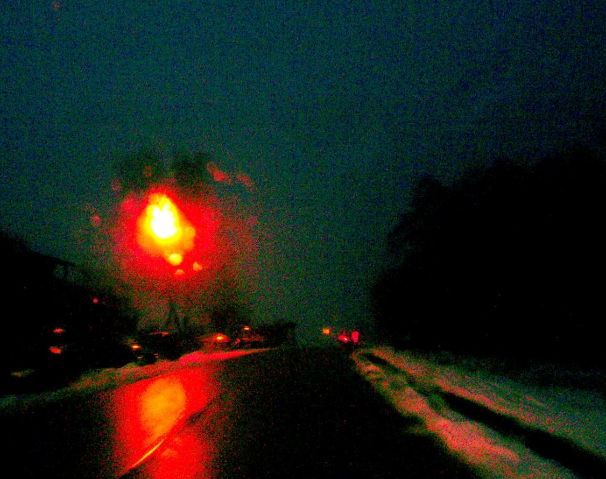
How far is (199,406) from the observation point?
950 cm

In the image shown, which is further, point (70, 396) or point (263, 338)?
point (263, 338)

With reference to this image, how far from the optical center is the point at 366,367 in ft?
54.1

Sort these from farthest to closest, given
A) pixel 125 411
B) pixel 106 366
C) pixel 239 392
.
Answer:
pixel 106 366, pixel 239 392, pixel 125 411

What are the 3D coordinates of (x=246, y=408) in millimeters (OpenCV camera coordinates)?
(-1106, 3193, 9587)

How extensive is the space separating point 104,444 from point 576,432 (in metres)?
5.98

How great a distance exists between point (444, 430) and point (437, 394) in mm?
4088

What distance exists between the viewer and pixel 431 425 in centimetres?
694

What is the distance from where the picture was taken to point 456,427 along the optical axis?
661cm

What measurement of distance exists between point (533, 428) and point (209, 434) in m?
4.44

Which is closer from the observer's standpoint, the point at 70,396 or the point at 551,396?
the point at 551,396

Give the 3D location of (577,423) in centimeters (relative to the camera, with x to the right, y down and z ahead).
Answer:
(348, 234, 666)

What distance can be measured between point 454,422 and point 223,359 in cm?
2065

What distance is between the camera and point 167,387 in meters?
13.2

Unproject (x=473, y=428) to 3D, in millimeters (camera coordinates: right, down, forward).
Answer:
(2132, 2348, 6441)

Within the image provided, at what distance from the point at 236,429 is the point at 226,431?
1.00ft

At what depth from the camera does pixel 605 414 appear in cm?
703

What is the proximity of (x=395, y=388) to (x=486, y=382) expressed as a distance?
1949mm

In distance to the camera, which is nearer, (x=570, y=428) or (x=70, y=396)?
(x=570, y=428)

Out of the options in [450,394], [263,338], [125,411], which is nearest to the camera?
[125,411]

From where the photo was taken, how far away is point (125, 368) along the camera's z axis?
17.5m

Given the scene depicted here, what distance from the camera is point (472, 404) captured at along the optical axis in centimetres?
906

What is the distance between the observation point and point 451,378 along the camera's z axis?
12.5m
